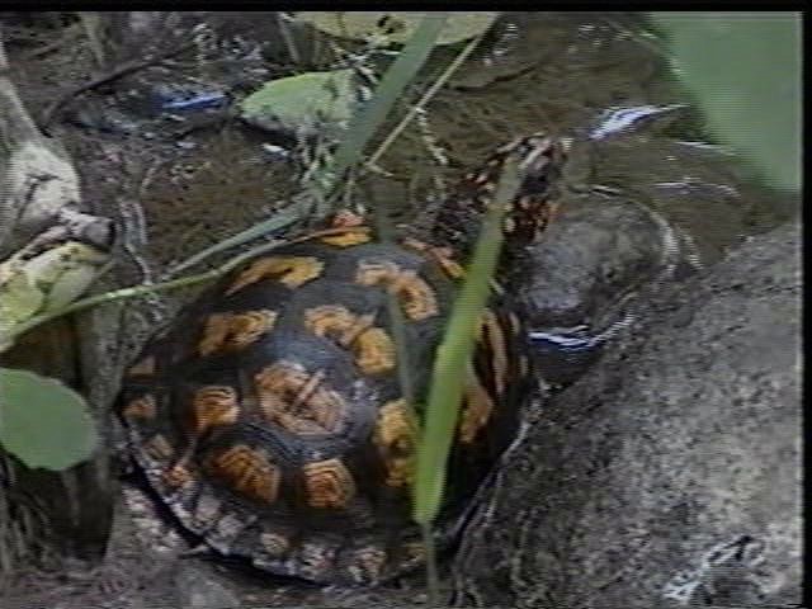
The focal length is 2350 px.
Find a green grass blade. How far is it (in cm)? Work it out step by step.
Pixel: (458, 355)
Opposite edges: (418, 520), (509, 160)
Apparent span = √((509 − 418)² + (520 − 160)²) = 371 px
Actual span ≈ 10.5 cm
Distance from the camera = focal length × actual span ÷ apparent span = 2350 × 10.5 ÷ 371 = 66.5 cm
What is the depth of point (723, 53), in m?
0.58
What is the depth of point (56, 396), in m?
0.95
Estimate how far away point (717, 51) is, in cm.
57.7
